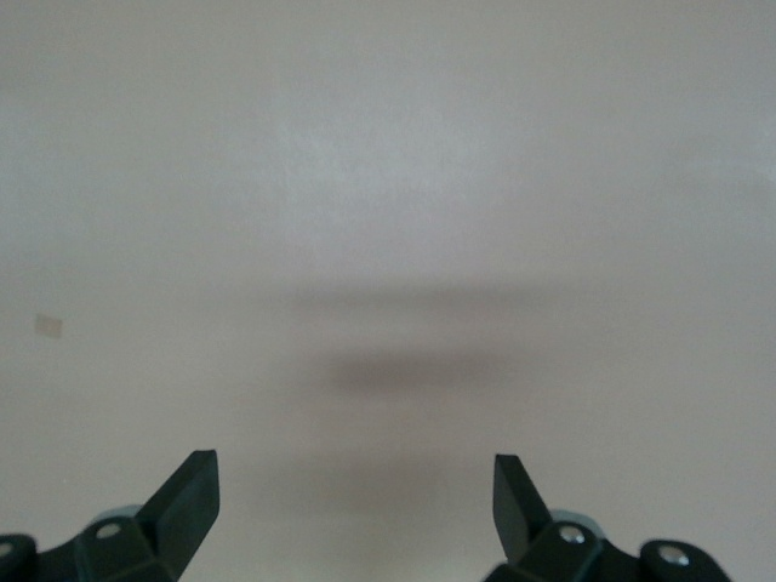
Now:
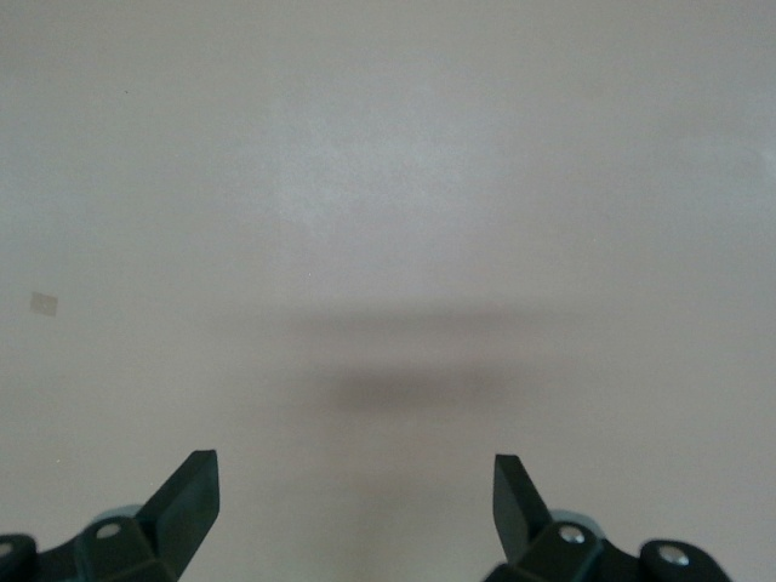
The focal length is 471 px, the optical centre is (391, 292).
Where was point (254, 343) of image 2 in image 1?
[260, 365]
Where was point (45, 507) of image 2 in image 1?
[52, 526]
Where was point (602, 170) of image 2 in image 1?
[609, 192]
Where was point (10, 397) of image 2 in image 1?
[15, 418]
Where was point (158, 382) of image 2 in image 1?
[164, 403]
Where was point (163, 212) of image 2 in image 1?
[167, 235]
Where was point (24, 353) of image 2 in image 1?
[29, 375]
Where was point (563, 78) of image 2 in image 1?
[571, 100]
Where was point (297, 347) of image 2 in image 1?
[303, 368]
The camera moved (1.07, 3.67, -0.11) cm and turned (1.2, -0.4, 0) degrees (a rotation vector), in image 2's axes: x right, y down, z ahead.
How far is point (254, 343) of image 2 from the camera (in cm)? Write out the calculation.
Same point in image 1: (260, 365)
Lens distortion: small
Corrected for the turn = (260, 365) rotated by (-1.2, 0.4, 0) degrees = (263, 375)
Disparity in y = 375 - 343 = 32 px
Pixels from centre = 375 - 292 = 83 px
Depth = (focal length · move down - pixels from centre · move ahead) / disparity = (471 · 3.67 - 83 · (-0.11)) / 32 = (1728.57 - (-9.13)) / 32 = 1737.7 / 32 = 54.3 cm
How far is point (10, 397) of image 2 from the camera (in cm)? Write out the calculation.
Same point in image 1: (15, 418)
Lens distortion: small
Corrected for the turn = (15, 418) rotated by (-1.2, 0.4, 0) degrees = (18, 428)
Disparity in y = 428 - 397 = 31 px
Pixels from centre = 428 - 292 = 136 px
Depth = (focal length · move down - pixels from centre · move ahead) / disparity = (471 · 3.67 - 136 · (-0.11)) / 31 = (1728.57 - (-14.96)) / 31 = 1743.53 / 31 = 56.2 cm
